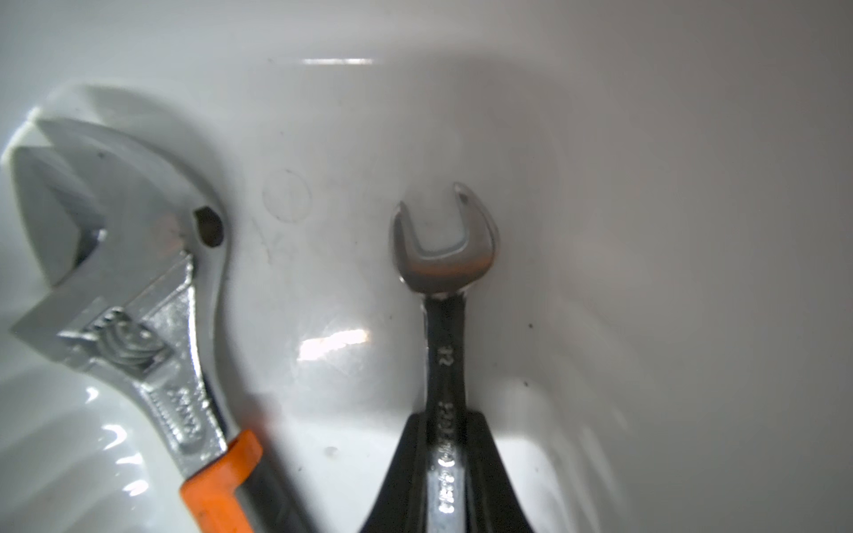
Q: In the tool frame, what's the up-or-down component of the offset to the adjustable wrench @ 151,333 from the tool axis? [mm]
A: 43 mm up
Q: Lateral shift needed to align the end effector with the adjustable wrench @ 151,333? [mm]
A: 66 mm left
Q: i need the depth for the adjustable wrench @ 151,333
[mm]
A: about 70 mm
